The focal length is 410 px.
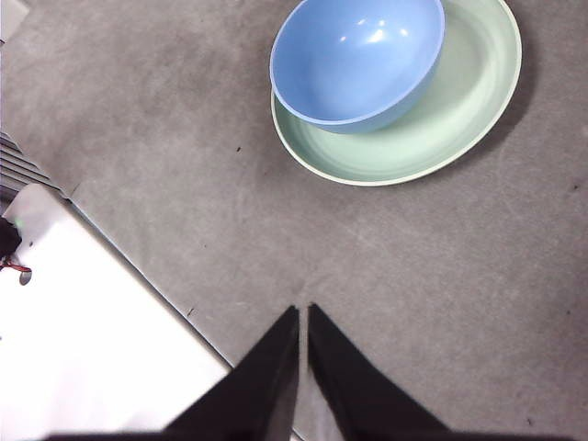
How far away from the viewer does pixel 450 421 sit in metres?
0.269

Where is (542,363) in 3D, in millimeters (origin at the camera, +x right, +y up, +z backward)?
(150, -90, -259)

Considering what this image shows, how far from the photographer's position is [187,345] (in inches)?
14.07

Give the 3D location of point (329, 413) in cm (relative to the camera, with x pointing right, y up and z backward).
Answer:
(0.6, -4.1, -8.7)

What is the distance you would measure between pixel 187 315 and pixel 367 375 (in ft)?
1.023

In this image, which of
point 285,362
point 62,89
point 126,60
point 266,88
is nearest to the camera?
point 285,362

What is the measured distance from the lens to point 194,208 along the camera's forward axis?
0.400 meters

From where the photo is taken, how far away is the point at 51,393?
1.308 ft

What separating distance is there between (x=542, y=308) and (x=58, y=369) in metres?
0.423

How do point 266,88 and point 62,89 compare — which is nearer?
point 266,88

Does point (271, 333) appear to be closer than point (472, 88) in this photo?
Yes

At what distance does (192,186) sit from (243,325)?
149mm

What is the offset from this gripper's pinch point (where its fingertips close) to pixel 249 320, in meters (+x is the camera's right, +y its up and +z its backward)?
(-0.044, -0.054, -0.220)

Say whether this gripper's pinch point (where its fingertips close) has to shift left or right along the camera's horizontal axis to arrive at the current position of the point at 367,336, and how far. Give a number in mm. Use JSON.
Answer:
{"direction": "right", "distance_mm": 47}

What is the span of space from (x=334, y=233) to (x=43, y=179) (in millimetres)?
388

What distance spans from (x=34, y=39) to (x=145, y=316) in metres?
0.485

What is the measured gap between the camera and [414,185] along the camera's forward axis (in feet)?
1.064

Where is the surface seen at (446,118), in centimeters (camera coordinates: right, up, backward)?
(11.4, 8.0, -32.9)

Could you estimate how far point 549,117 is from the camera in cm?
29.9

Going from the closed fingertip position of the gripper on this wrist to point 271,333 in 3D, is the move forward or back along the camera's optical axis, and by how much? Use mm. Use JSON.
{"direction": "back", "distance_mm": 22}

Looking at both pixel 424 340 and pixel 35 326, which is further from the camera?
pixel 35 326

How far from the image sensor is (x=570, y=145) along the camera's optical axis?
28.8 cm

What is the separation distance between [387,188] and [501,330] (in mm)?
130

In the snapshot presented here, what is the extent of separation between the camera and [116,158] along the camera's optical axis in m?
0.462

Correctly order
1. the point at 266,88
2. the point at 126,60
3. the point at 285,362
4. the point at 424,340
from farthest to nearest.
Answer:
the point at 126,60
the point at 266,88
the point at 424,340
the point at 285,362

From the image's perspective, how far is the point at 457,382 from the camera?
10.76 inches

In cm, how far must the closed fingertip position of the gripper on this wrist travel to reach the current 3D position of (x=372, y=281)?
19.9
